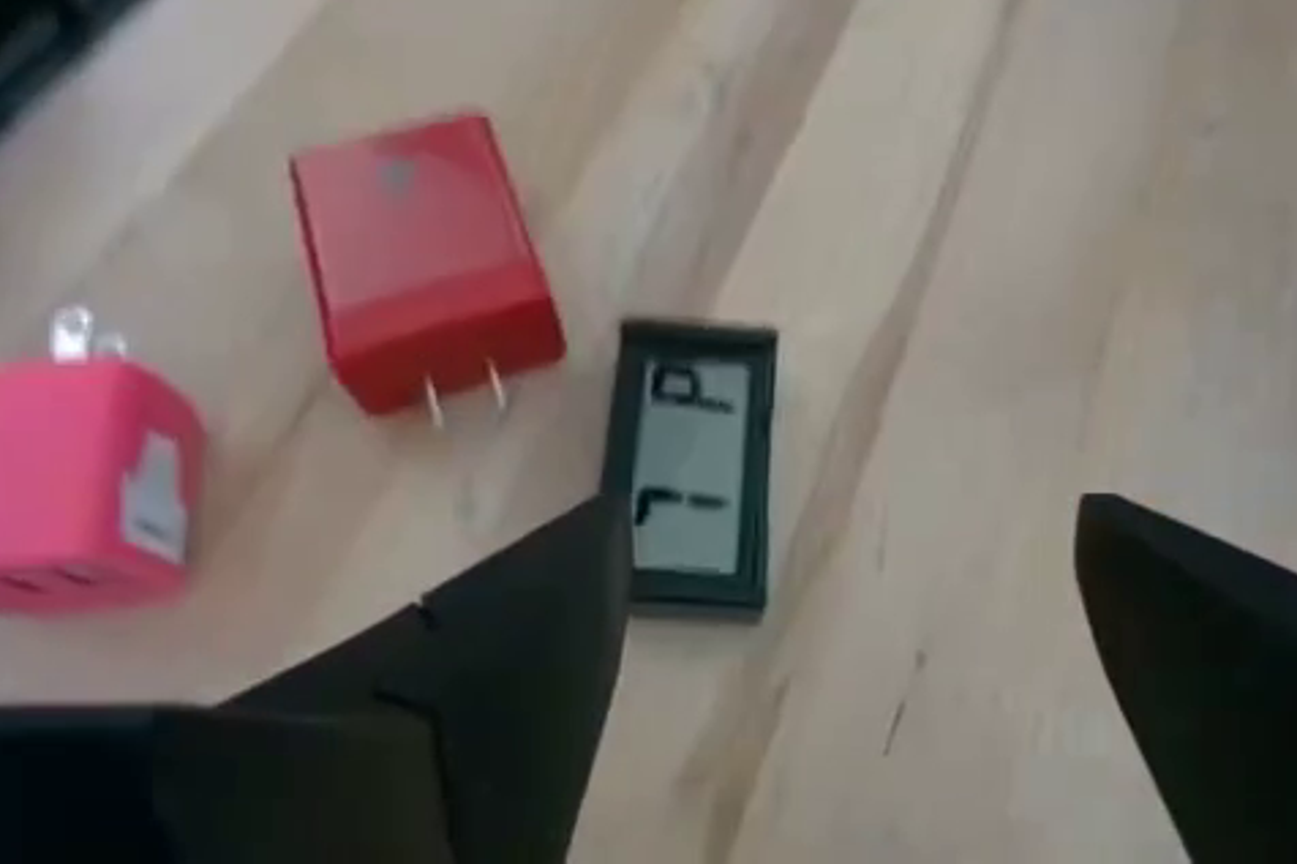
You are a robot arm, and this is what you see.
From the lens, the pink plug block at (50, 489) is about 14.6 cm away.
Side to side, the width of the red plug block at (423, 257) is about 4.3 cm.
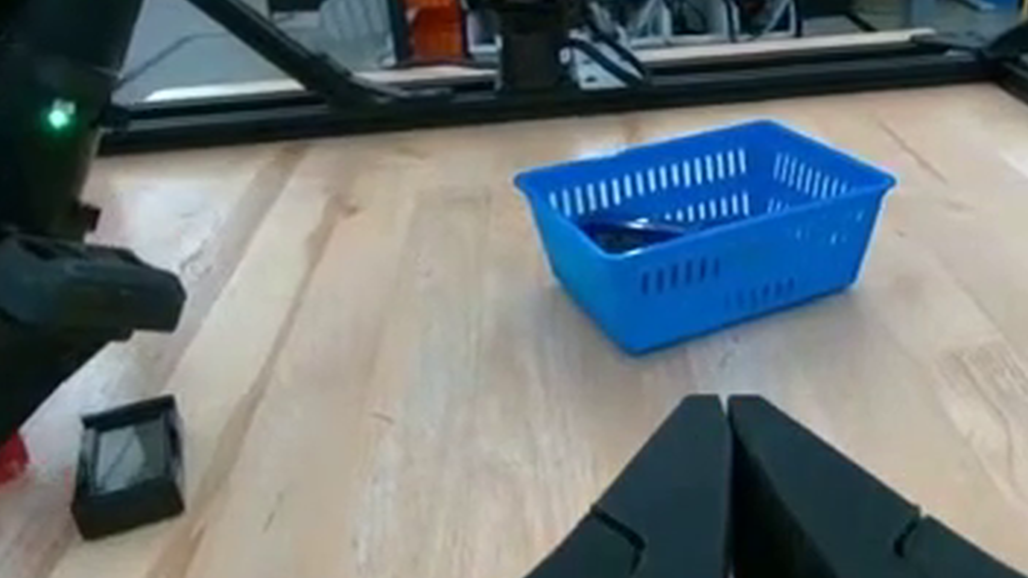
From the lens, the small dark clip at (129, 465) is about 34.5 cm away.
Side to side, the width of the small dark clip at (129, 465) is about 4.0 cm.
